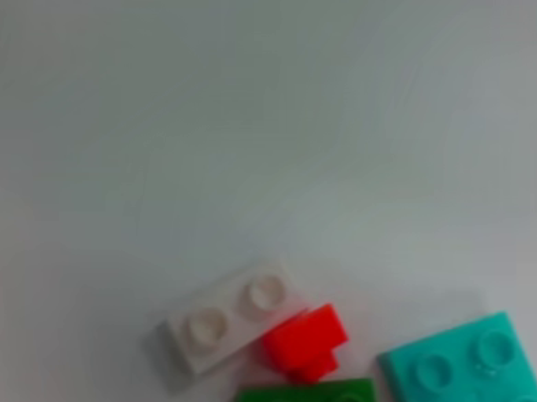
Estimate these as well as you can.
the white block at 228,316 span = 3.0cm
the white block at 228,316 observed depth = 19.1cm
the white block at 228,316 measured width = 1.5cm
